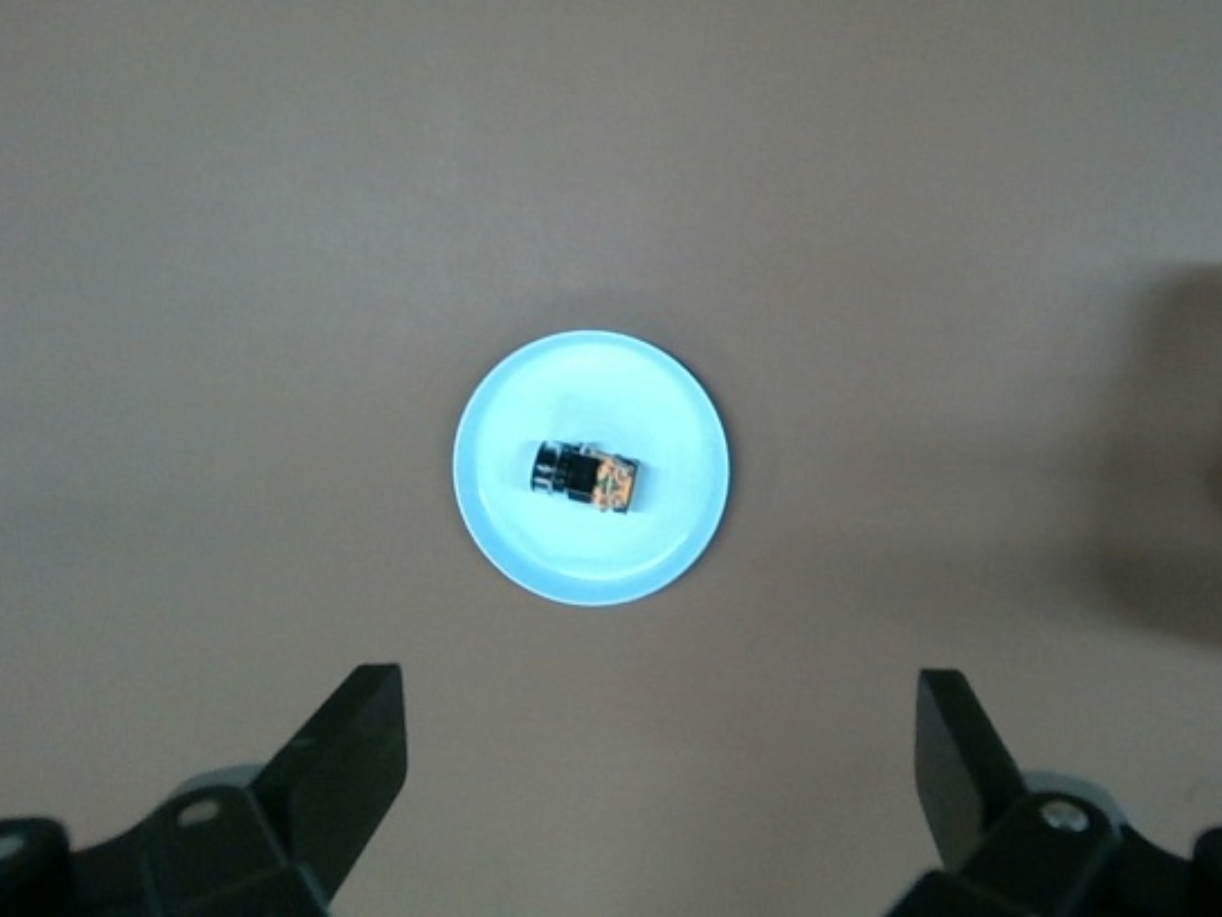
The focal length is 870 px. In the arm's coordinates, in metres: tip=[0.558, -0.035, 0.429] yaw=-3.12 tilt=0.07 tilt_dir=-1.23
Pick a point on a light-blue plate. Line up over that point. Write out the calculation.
Light-blue plate: at (605, 389)
Where the gripper would land: (715, 467)
Error right in the image ≈ -0.074 m
Error up in the image ≈ 0.054 m
Image right, in the arm's axes = (cos(yaw), sin(yaw)) = (cos(-3.12), sin(-3.12)) = (-1.000, -0.022)
Image up, in the arm's axes = (-sin(yaw), cos(yaw)) = (0.022, -1.000)
Move = error right * image right + error up * image up = -0.074 * (-1.000, -0.022) + 0.054 * (0.022, -1.000) = (0.075, -0.052) m
Goal = tip + move = (0.558, -0.035) + (0.075, -0.052) = (0.633, -0.087) m
Length of the move = sqrt(0.075^2 + (-0.052)^2) = 0.091 m
Lined up already (within 0.02 m)? 0.091 >= 0.02, so no
